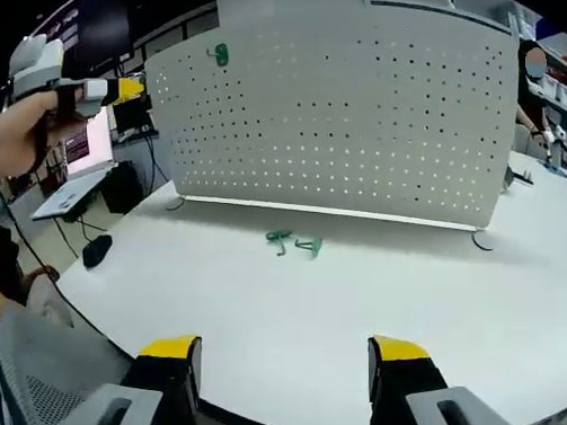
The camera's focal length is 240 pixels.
### The spot at pixel (x=312, y=80) is how far from the camera? A rough figure will do.
approximately 33 cm

### how far away is the spot at pixel (x=469, y=342) from the camera in this shot
A rough figure will do.
approximately 19 cm

### In this picture, how far from the camera is the spot at pixel (x=215, y=386)? A rough figure will do.
approximately 20 cm

### Which is the more distant of the spot at pixel (x=105, y=210) and the spot at pixel (x=364, y=111)?
the spot at pixel (x=105, y=210)

### How far apart are the spot at pixel (x=469, y=342) and the spot at pixel (x=240, y=250) in real space, point to point? A rough figure will do.
approximately 37 cm

